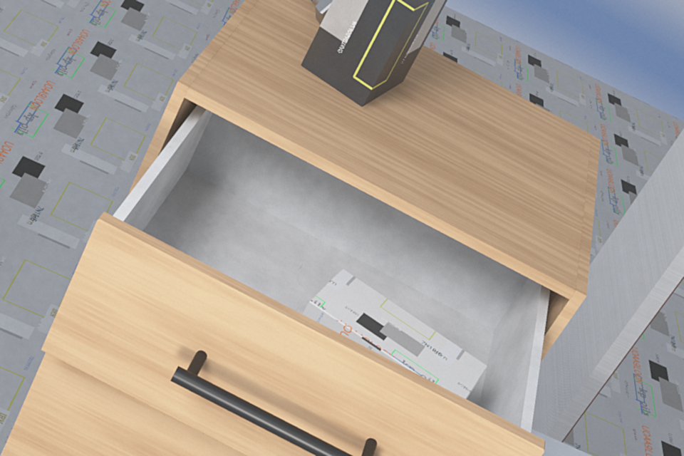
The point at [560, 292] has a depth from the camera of 104.8 centimetres.
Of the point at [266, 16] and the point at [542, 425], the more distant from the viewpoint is the point at [542, 425].
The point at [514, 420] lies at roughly 95.8 centimetres from the camera.
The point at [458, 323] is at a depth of 118.0 centimetres.
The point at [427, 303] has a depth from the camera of 118.5 centimetres.
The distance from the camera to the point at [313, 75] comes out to 113.9 centimetres.
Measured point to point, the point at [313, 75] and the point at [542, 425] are 182.8 centimetres apart.
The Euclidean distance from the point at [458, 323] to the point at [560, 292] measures 15.2 centimetres.
